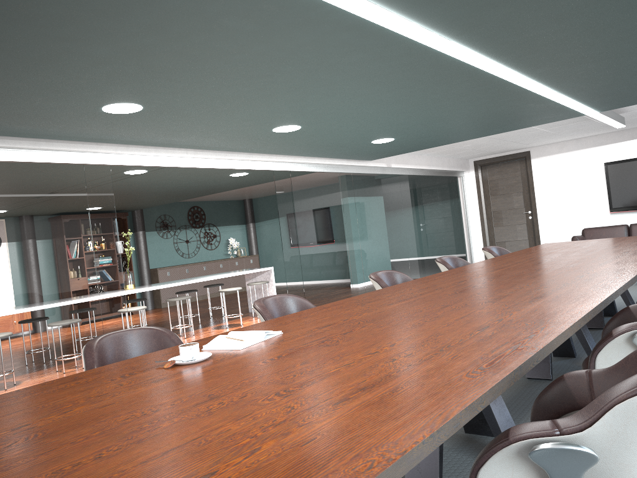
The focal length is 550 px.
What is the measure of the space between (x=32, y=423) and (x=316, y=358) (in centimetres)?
77

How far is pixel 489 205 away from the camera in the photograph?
33.6ft

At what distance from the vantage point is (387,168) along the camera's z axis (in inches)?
321

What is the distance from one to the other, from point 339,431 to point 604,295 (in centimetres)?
162

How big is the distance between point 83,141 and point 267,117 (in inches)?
58.5

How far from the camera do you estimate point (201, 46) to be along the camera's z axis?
261cm

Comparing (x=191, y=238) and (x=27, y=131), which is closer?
(x=27, y=131)

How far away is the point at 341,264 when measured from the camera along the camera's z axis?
7076 millimetres

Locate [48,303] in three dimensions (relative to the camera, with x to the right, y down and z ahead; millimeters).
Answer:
(-2020, 482, 4132)

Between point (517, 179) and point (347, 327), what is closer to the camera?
point (347, 327)

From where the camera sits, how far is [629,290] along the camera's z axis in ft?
21.8

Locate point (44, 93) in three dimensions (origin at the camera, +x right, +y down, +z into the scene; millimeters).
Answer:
(-1509, -800, 3039)

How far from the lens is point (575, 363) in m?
3.81

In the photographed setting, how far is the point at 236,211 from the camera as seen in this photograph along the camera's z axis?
13725mm

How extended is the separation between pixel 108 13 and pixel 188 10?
0.31 meters

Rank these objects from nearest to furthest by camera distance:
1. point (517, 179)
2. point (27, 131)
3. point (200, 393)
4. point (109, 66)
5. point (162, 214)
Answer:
point (200, 393)
point (109, 66)
point (27, 131)
point (517, 179)
point (162, 214)

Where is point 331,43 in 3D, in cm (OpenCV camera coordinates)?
(6, -98, 278)

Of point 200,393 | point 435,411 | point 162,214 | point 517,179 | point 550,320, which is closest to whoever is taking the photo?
point 435,411

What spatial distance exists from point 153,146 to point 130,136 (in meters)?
0.53

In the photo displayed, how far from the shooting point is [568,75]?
4041 mm

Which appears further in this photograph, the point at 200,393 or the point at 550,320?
the point at 550,320

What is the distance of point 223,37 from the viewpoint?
2528mm

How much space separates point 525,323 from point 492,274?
1.71m
